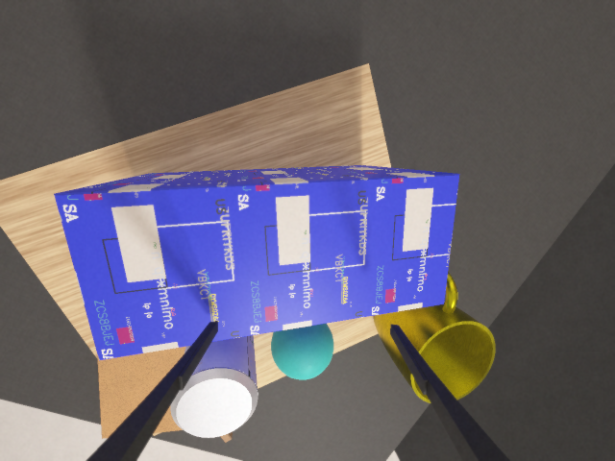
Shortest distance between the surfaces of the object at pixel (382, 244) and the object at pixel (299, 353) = 6 centimetres
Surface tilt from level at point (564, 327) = 90 degrees
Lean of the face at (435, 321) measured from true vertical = 1 degree
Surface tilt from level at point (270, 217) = 0 degrees
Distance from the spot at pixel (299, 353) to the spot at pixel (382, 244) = 16 centimetres
